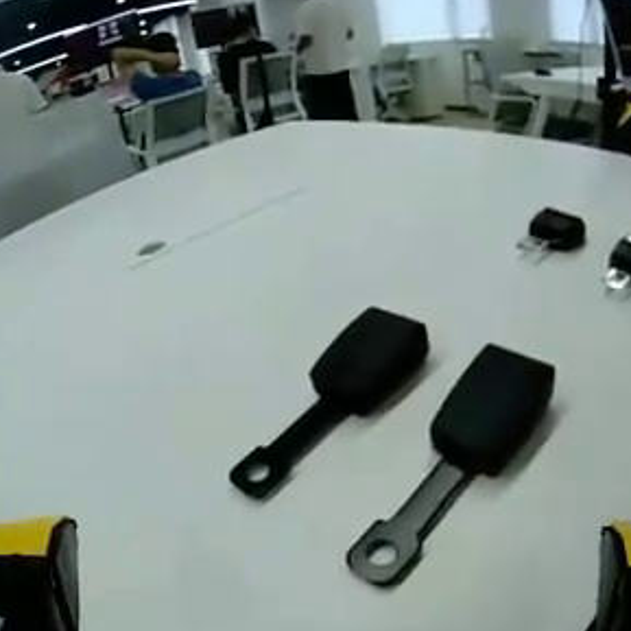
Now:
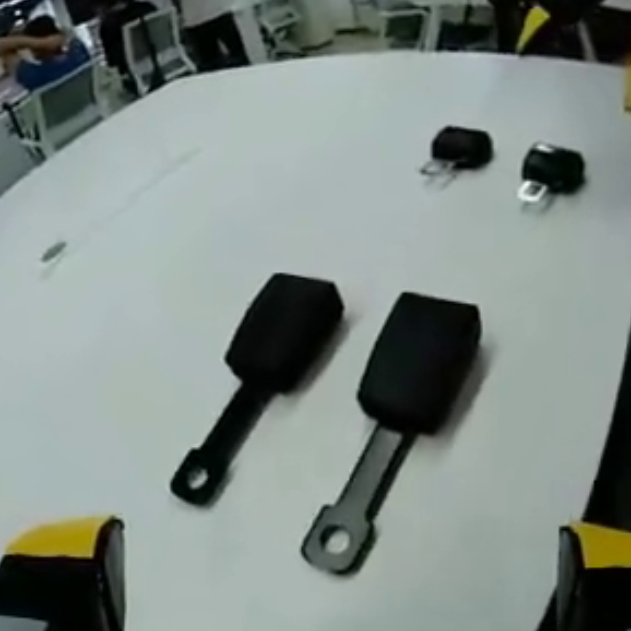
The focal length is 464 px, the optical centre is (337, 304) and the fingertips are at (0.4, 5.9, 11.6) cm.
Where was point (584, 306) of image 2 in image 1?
out of view
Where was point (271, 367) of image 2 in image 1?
[352, 390]
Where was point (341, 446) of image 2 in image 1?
[404, 471]
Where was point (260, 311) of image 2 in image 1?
[350, 338]
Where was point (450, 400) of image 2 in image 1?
[516, 448]
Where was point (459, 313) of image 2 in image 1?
[537, 370]
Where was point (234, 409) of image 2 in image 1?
[308, 419]
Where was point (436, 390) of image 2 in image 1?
[503, 436]
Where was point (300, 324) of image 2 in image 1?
[386, 356]
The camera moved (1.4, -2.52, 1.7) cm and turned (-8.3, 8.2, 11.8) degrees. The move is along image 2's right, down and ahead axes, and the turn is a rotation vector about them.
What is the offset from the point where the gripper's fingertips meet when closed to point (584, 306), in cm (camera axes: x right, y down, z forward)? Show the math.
Same point in image 1: out of view, so can't triangulate
Estimated depth ≈ 26.1 cm
Right of the camera ≈ 15.4 cm
Down from the camera ≈ 0.2 cm
Offset = (right, down, depth) - fingertips = (15.4, 0.2, 26.1) - (0.4, 5.9, 11.6) = (15.0, -5.7, 14.5) cm
Would closing now pinch that exact spot? no
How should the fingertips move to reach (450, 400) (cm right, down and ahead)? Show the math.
Same point in image 1: (516, 448)
Lens distortion: too large to triangulate
Estimated depth ≈ 22.8 cm
Right of the camera ≈ 5.8 cm
Down from the camera ≈ 4.9 cm
Offset = (right, down, depth) - fingertips = (5.8, 4.9, 22.8) - (0.4, 5.9, 11.6) = (5.4, -1.0, 11.2) cm
Would closing now pinch that exact spot? no
